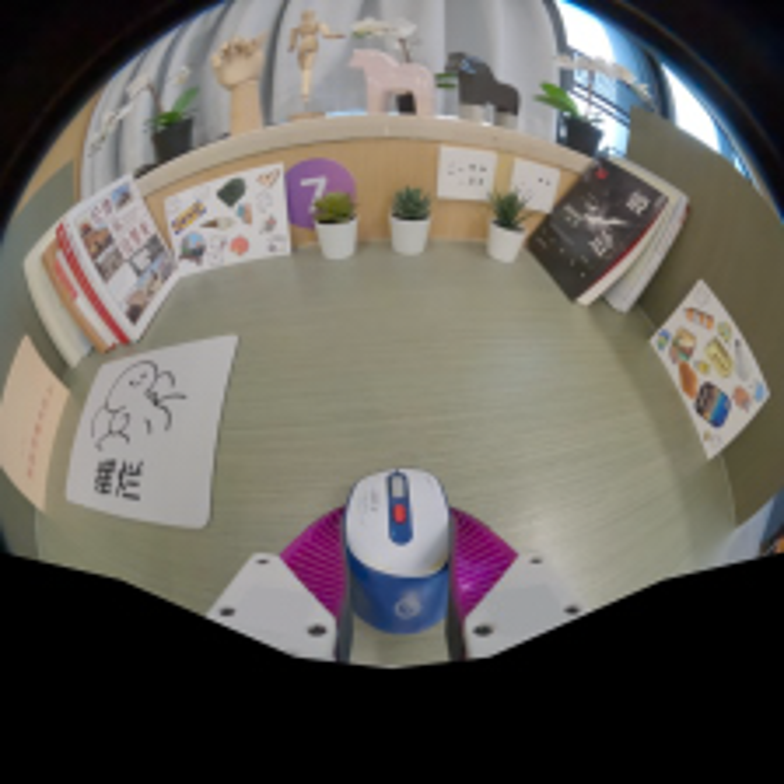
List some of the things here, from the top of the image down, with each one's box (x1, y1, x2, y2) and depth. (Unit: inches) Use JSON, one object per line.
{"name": "white drawing board", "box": [438, 147, 497, 200], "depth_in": 14.0}
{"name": "black book", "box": [528, 158, 668, 304], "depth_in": 12.5}
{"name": "white drawing board", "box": [511, 158, 560, 214], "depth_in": 14.3}
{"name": "sticker sheet", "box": [164, 164, 290, 273], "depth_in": 14.2}
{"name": "small potted succulent", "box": [388, 186, 430, 256], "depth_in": 14.5}
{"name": "small potted succulent", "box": [486, 189, 532, 262], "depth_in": 15.5}
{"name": "small potted succulent", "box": [312, 192, 357, 259], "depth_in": 14.3}

